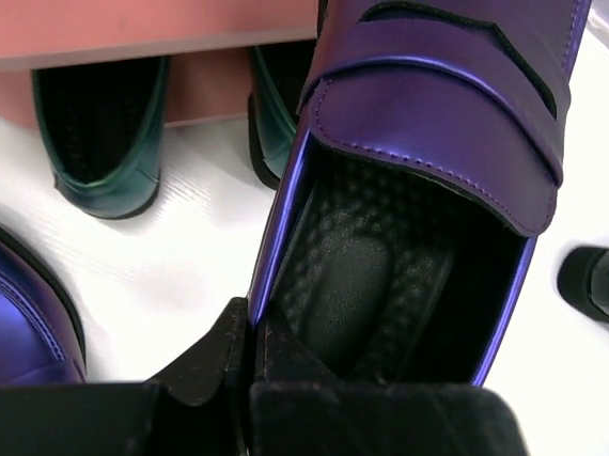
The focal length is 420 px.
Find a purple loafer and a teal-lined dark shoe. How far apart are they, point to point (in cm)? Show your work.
Purple loafer: at (12, 330), depth: about 31.2 cm
Teal-lined dark shoe: at (100, 111), depth: about 30.5 cm
Offset across the image: about 17.6 cm
Depth offset = 31.2 - 30.5 = 0.7 cm
Total distance = sqrt(offset across the image^2 + depth offset^2) = sqrt(17.6^2 + 0.7^2) = 17.6 cm
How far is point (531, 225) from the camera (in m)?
0.103
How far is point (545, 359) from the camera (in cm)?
48.8
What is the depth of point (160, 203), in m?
0.381
